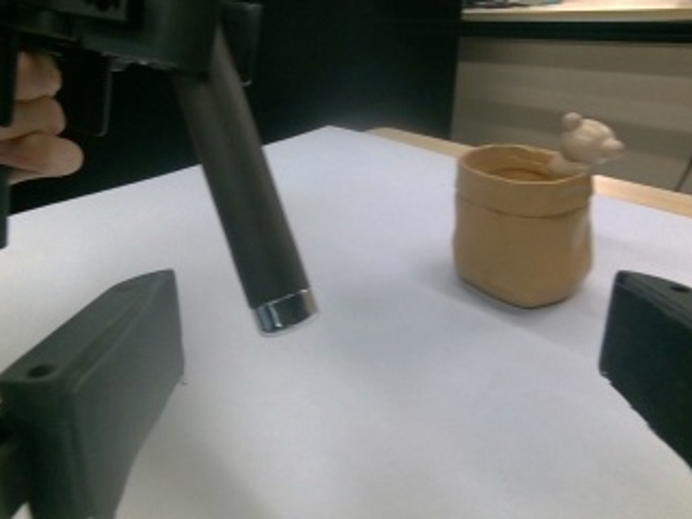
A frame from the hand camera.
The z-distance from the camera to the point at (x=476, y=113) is 166.0 cm.
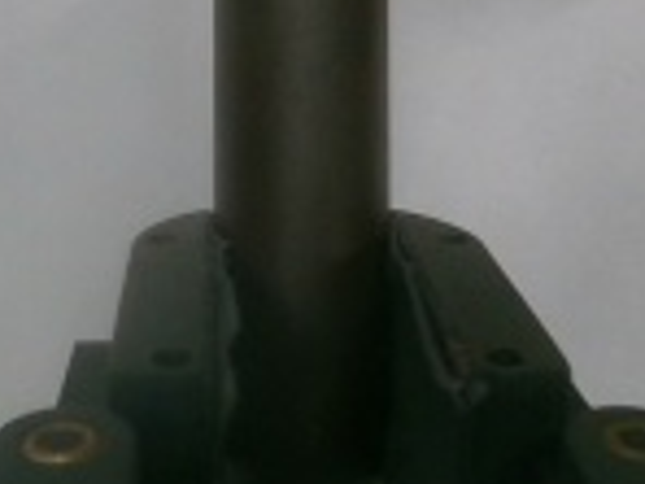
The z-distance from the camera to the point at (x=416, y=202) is 15.9 cm.
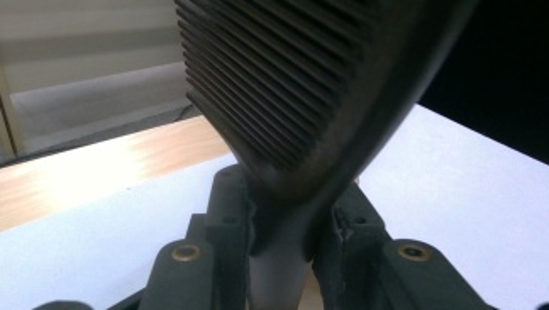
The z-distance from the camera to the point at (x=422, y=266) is 6.9 cm.
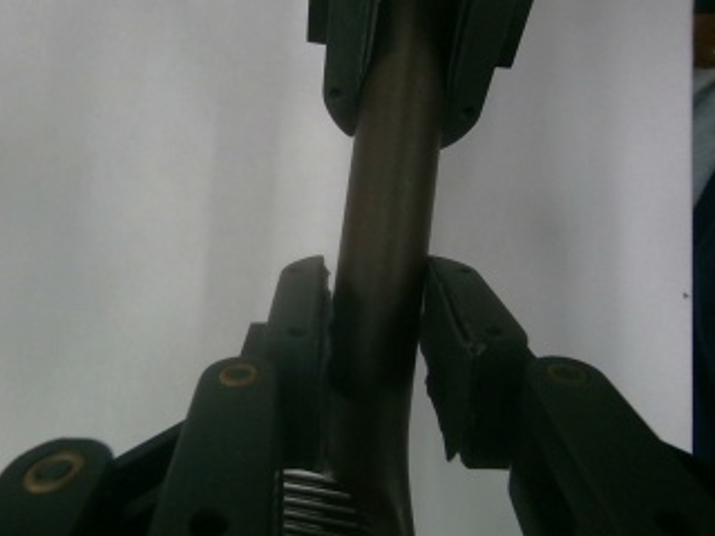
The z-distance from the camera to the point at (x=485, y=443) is 7.5 cm.
